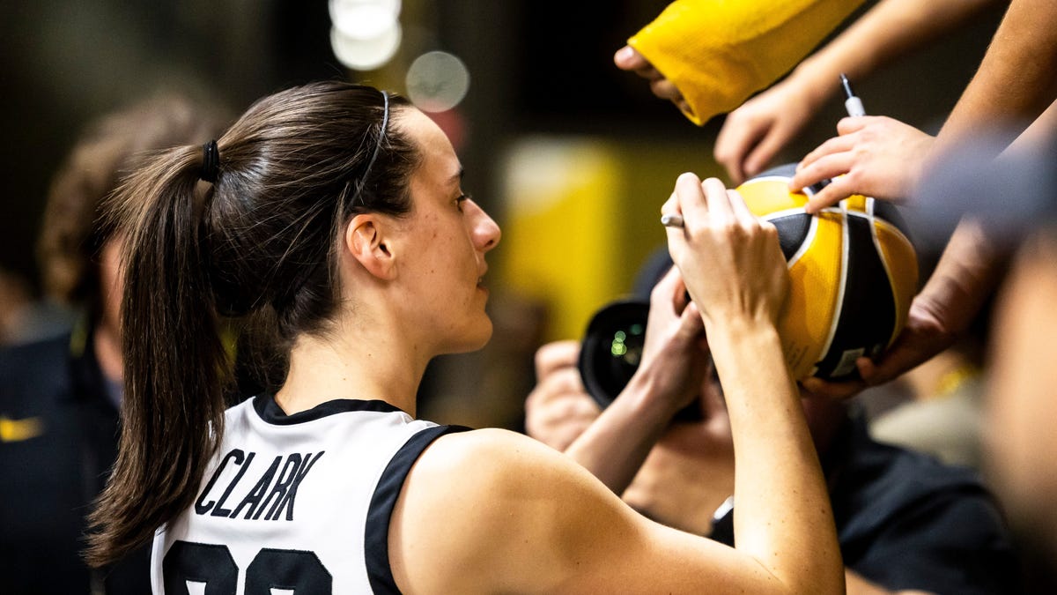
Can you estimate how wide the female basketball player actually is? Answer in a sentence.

The width across the female basketball player works out to 0.45 metres.

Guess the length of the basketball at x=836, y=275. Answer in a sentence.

Physically, the basketball at x=836, y=275 is about 0.21 metres in length.

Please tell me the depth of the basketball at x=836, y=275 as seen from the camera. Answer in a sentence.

The basketball at x=836, y=275 has a depth from the camera of 1.49 metres.

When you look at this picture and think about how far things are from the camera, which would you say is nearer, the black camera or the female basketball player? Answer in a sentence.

Checking the black camera against the female basketball player, the one with less depth is the female basketball player.

